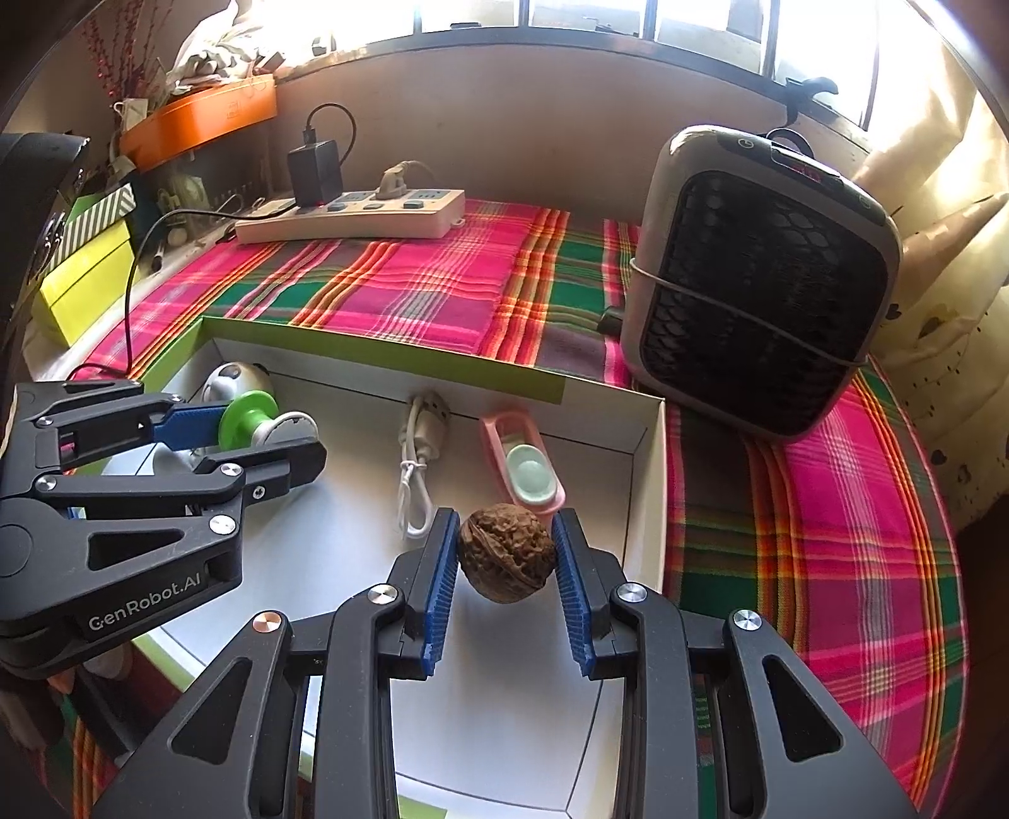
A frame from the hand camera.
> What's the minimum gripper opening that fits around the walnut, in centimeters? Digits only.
2.7
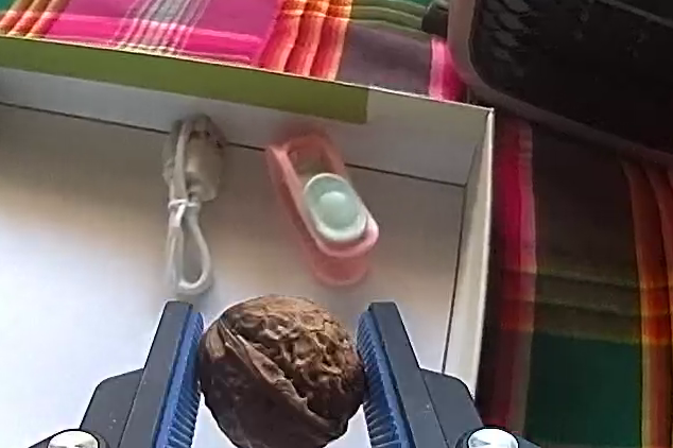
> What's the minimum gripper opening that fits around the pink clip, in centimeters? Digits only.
2.0
